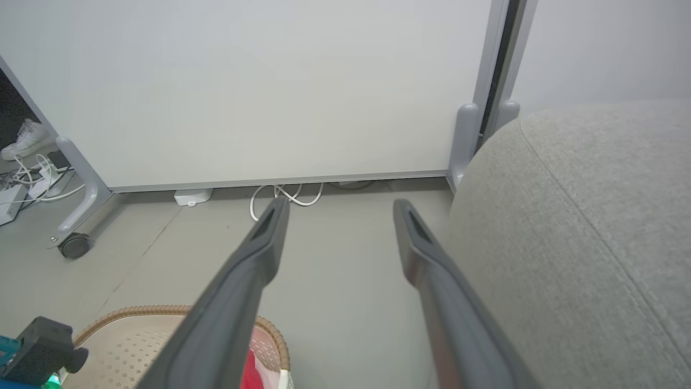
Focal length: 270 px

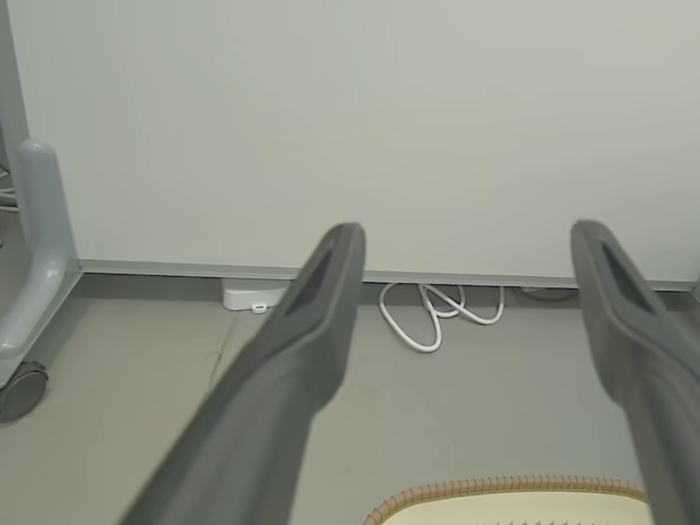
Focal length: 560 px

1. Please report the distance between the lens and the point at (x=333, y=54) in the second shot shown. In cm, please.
62.8cm.
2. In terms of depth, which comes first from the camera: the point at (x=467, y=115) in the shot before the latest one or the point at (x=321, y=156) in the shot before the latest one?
The point at (x=467, y=115) in the shot before the latest one.
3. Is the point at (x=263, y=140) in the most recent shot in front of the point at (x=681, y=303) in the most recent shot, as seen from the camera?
Yes.
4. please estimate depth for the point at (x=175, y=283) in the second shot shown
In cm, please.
90.3cm.
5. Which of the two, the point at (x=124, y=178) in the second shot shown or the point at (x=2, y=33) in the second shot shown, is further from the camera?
The point at (x=124, y=178) in the second shot shown.
